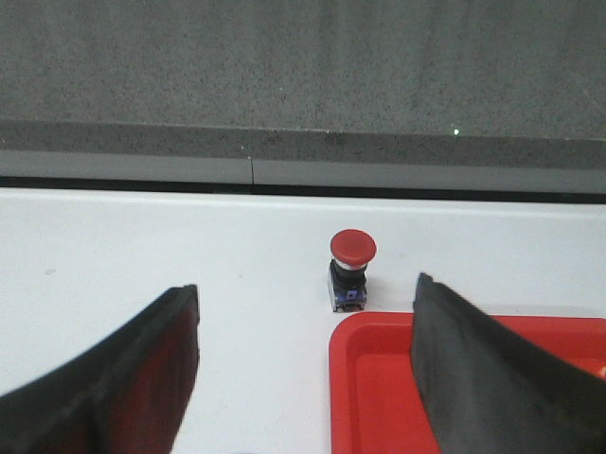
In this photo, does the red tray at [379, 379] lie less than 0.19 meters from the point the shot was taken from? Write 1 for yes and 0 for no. 0
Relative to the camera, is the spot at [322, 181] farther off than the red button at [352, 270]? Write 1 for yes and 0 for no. 1
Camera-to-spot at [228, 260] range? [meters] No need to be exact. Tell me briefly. Maybe 0.46 meters.
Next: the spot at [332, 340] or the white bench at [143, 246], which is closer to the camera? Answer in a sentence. The spot at [332, 340] is the nearer one.
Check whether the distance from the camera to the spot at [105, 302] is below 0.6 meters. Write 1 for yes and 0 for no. 1
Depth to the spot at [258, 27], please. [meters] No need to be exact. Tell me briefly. Roughly 0.64 meters from the viewpoint.
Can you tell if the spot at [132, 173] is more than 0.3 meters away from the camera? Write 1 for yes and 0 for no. 1
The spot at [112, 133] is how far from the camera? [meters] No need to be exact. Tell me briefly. Somewhere near 0.47 meters.
